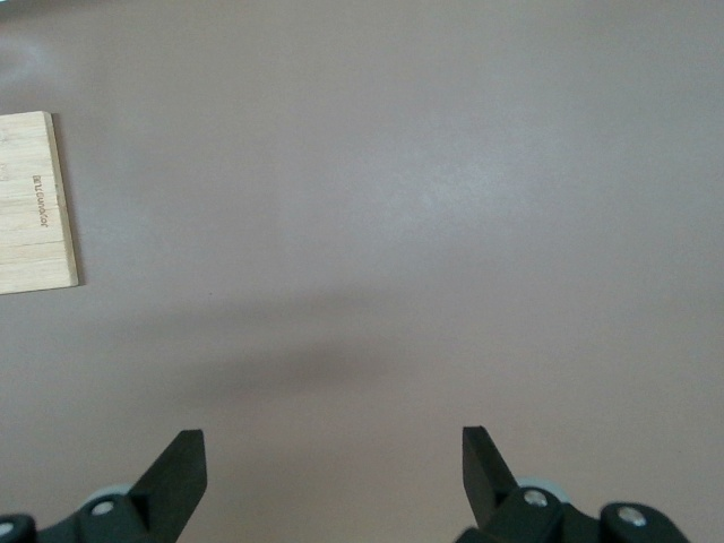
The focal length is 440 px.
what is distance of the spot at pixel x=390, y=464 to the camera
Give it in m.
0.622 m
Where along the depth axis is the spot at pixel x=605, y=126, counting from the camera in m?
0.569 m
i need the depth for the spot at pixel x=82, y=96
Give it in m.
0.587 m
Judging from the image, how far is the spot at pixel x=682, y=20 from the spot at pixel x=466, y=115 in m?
0.294 m
